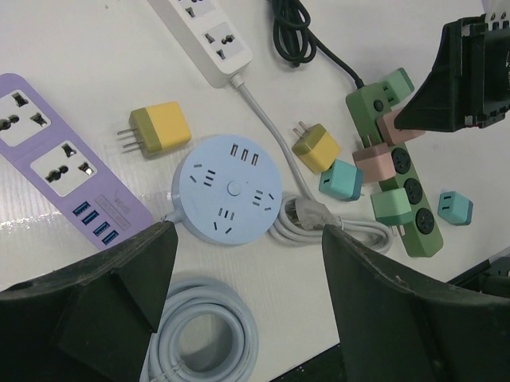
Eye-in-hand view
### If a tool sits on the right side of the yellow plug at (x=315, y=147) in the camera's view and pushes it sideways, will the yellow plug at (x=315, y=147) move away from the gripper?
No

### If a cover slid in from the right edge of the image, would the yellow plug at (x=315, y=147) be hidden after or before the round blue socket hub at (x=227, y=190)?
Before

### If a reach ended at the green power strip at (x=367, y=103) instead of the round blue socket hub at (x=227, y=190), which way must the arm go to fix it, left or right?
Left

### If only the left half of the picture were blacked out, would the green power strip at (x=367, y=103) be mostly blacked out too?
No

